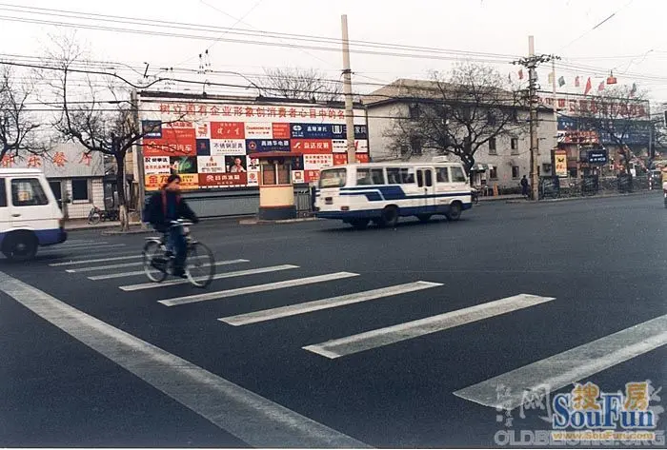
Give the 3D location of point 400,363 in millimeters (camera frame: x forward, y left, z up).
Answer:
(5539, -579, -1200)

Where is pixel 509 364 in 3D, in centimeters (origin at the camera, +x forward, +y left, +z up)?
(537, -147, -117)

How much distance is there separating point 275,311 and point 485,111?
133 feet

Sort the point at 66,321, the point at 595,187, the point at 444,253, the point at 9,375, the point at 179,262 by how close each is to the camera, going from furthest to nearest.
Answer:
1. the point at 595,187
2. the point at 444,253
3. the point at 179,262
4. the point at 66,321
5. the point at 9,375

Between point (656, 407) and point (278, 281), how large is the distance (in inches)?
269

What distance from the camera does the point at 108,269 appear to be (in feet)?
42.9

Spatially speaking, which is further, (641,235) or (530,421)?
(641,235)

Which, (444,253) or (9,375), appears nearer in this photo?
(9,375)

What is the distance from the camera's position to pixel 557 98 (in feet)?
210

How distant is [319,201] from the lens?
889 inches

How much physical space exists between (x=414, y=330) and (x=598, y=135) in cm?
5743

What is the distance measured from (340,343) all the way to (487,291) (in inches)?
128

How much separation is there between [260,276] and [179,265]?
1.50 metres

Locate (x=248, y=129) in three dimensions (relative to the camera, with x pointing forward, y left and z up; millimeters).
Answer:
(39594, 5257, 5874)

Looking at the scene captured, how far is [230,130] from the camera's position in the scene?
128ft

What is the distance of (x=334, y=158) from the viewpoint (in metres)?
42.4

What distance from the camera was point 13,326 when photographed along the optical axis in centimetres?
758

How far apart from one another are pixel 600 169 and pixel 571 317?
67.1m

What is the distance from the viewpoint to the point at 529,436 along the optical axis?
3961 millimetres

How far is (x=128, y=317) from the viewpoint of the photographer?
7973 mm

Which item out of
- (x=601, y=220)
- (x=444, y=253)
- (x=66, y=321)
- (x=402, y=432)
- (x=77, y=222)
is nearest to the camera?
(x=402, y=432)

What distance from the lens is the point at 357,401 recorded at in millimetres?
4621

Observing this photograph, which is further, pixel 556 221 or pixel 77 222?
pixel 77 222
